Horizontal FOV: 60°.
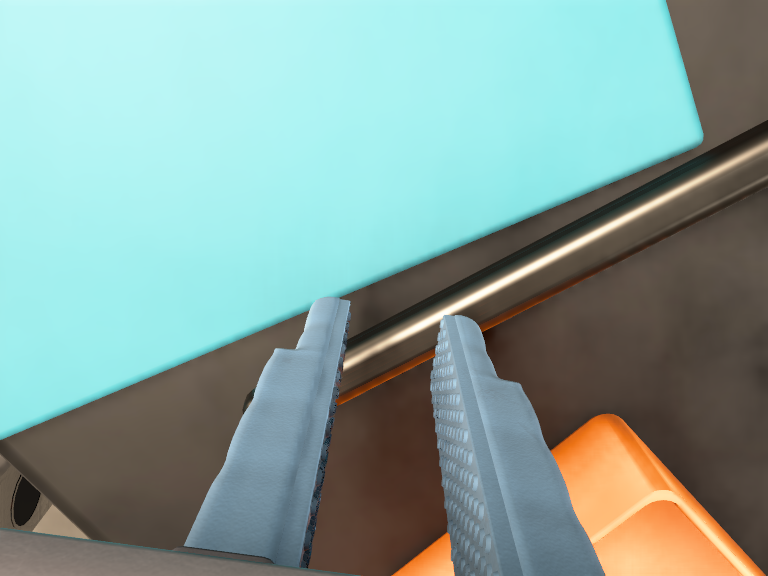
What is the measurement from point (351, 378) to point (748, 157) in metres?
0.15

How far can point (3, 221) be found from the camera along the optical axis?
224mm

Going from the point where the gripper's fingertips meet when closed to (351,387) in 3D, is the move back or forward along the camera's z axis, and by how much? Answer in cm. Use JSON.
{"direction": "forward", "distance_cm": 2.6}

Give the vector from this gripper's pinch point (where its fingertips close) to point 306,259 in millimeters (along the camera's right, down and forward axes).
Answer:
(-29, -27, 23)

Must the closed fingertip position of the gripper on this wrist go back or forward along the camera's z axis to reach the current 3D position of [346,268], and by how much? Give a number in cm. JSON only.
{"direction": "forward", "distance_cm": 2.4}

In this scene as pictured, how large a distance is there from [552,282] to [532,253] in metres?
0.01

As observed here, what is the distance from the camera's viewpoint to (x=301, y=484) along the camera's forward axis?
109mm

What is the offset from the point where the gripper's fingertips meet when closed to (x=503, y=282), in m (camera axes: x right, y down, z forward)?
(0.038, -0.019, 0.017)

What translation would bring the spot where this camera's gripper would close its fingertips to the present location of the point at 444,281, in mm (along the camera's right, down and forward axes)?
(20, -19, 35)

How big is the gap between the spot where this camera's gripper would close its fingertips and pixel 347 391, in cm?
3.6

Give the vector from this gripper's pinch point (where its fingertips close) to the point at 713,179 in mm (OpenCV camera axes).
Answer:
(104, -52, 8)

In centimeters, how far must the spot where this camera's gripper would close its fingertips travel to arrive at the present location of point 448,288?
3.8

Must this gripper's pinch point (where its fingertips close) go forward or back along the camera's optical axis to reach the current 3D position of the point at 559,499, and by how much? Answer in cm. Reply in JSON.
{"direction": "back", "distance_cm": 9.2}

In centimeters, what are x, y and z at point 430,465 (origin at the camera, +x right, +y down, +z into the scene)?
(1.8, 7.0, 26.4)

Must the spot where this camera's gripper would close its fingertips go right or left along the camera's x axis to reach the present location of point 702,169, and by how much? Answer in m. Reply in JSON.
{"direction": "right", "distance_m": 0.101}

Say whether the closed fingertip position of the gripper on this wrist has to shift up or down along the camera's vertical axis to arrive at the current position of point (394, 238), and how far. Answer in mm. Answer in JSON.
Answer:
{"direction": "up", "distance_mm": 34}

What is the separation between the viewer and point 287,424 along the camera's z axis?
12.5 centimetres

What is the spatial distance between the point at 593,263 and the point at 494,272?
0.03 metres

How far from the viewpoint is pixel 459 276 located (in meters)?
0.24

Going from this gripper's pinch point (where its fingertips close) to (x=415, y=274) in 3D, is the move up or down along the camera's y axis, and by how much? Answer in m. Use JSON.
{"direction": "up", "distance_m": 0.022}
